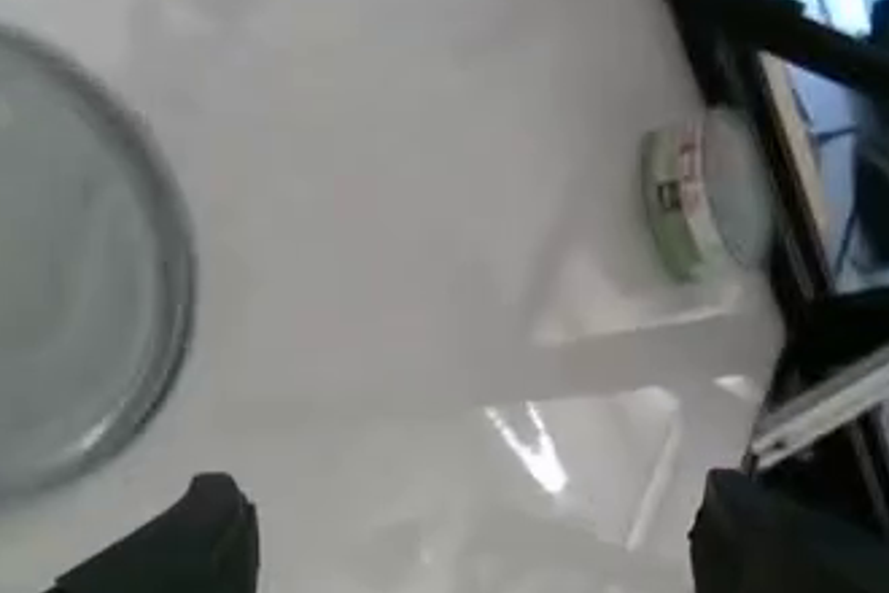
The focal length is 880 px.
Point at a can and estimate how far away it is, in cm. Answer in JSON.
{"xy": [696, 198], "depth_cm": 43.5}
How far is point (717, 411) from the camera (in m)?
0.486
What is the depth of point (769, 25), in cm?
50.5
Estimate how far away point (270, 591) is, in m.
0.234
